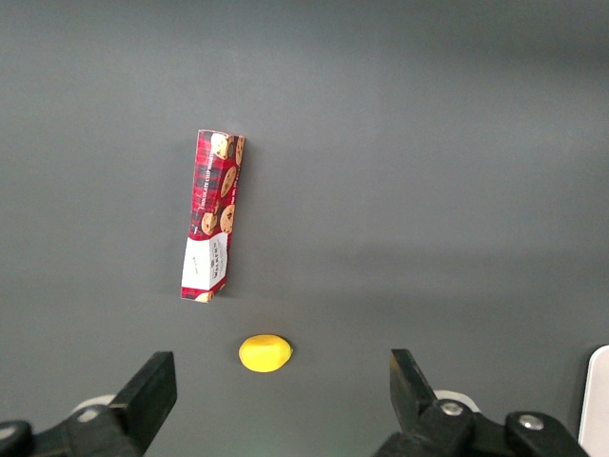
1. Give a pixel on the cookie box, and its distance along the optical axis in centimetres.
(211, 217), 49 centimetres
